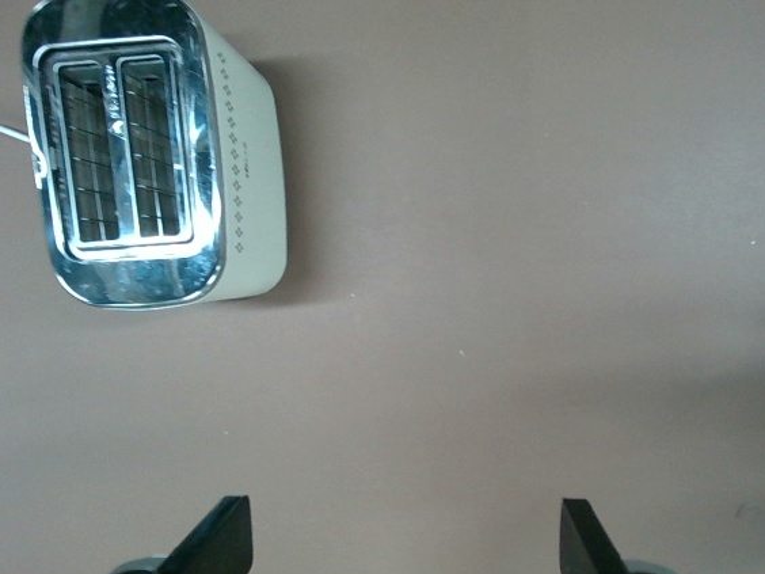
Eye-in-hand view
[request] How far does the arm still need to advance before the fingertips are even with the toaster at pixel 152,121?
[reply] The toaster at pixel 152,121: 30.3 centimeters.
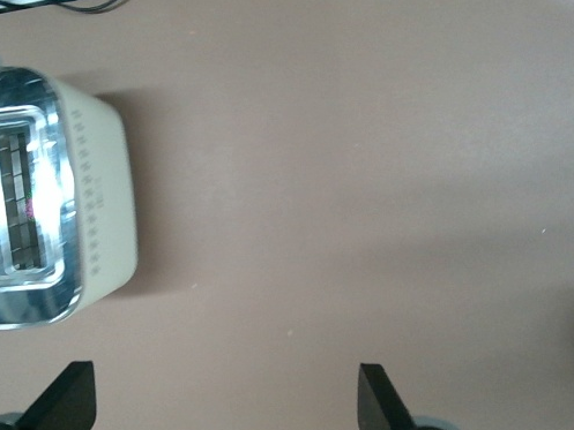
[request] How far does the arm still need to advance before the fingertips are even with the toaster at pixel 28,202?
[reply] The toaster at pixel 28,202: 29.5 centimeters.
